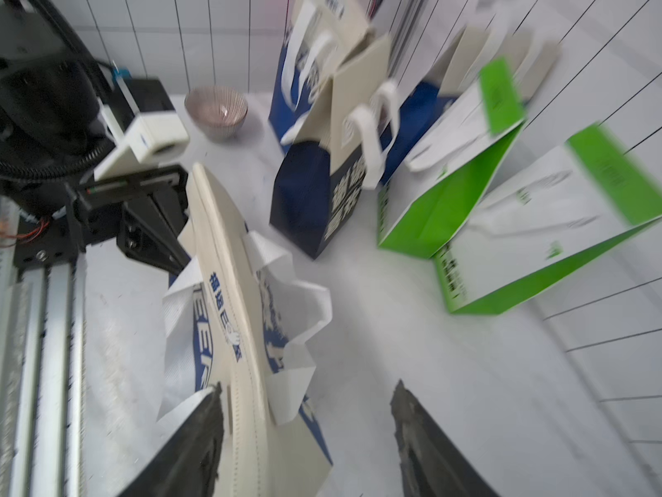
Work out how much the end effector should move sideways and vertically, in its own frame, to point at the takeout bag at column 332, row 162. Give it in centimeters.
Shift 2.6 centimeters to the right and 2.9 centimeters up.
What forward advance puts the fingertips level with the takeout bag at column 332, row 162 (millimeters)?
Something like 255 millimeters.
